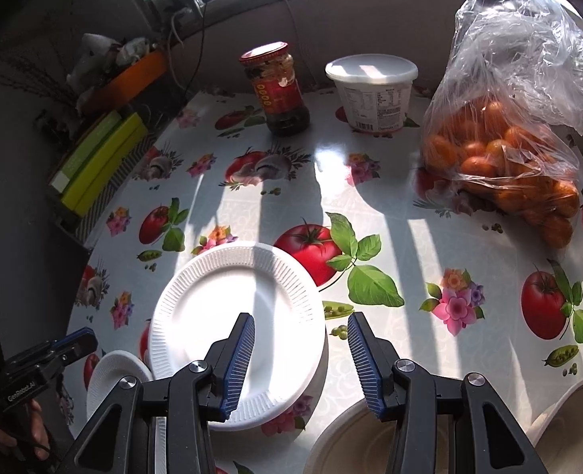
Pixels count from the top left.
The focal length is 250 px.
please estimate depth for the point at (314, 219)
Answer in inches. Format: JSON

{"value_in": 9.8}

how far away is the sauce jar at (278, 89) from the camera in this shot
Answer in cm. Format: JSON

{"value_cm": 28.1}

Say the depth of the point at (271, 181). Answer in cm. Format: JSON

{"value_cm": 29.7}

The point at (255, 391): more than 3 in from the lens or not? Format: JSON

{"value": true}

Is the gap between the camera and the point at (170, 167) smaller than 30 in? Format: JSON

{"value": true}

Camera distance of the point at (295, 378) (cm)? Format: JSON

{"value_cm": 16.2}

